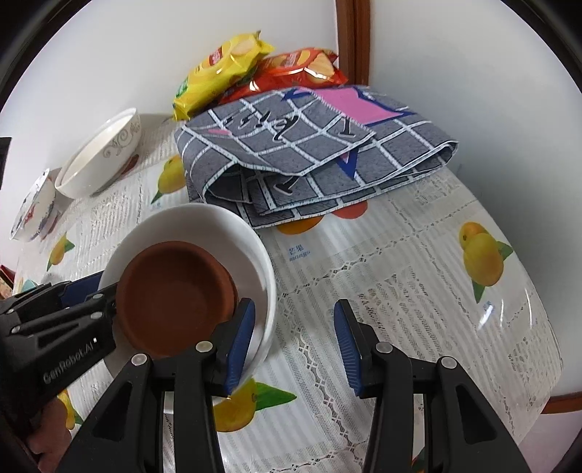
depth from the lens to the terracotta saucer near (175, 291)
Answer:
I'd say 11.9 cm.
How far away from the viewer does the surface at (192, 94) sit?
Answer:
The depth is 25.5 cm.
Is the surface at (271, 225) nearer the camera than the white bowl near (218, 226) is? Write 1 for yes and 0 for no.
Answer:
0
